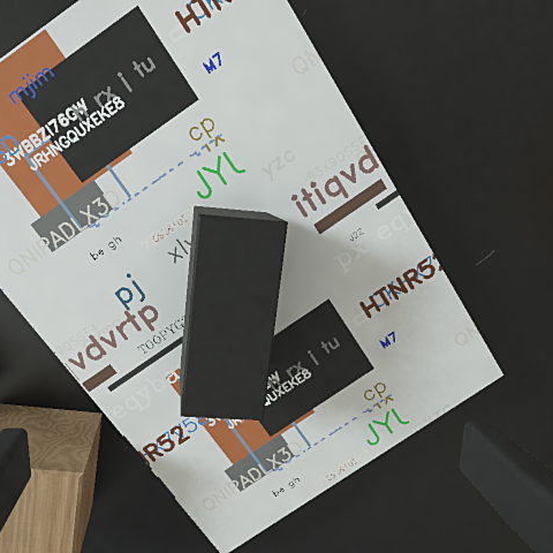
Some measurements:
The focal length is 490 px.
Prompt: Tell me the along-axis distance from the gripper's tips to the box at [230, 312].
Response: Roughly 5.7 centimeters

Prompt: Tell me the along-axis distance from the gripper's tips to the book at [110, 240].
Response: Roughly 9.4 centimeters

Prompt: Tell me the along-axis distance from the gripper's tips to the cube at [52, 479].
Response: Roughly 6.4 centimeters

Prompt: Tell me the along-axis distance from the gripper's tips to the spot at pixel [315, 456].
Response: Roughly 9.6 centimeters

